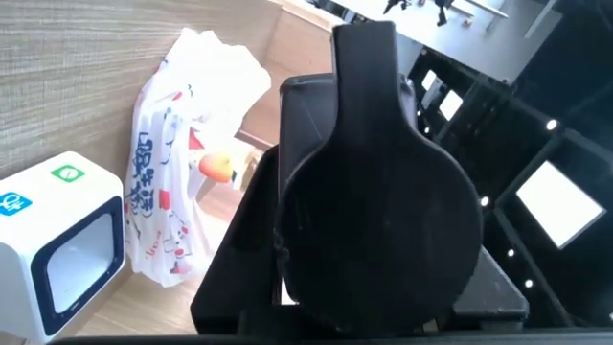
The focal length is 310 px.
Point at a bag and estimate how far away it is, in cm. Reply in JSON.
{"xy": [192, 105], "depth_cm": 31.6}
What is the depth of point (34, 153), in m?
0.229
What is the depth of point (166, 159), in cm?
33.9
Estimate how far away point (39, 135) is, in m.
0.228
